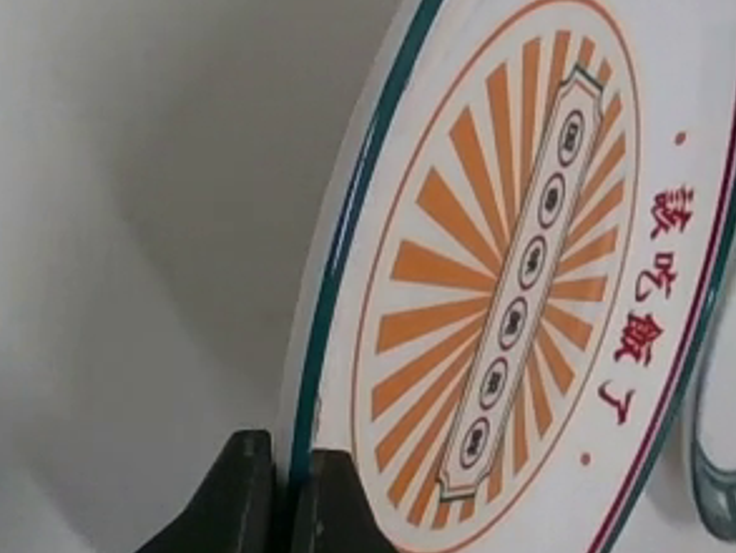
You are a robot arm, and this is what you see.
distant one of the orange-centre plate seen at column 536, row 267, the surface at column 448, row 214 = orange-centre plate seen at column 536, row 267
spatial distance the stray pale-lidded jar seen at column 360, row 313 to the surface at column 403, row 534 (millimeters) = not in frame
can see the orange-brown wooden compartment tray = no
